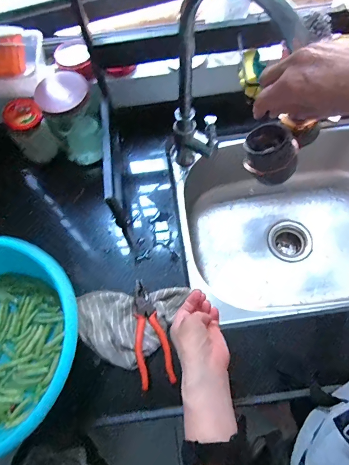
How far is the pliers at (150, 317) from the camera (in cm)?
56.3
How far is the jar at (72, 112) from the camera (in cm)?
66.3
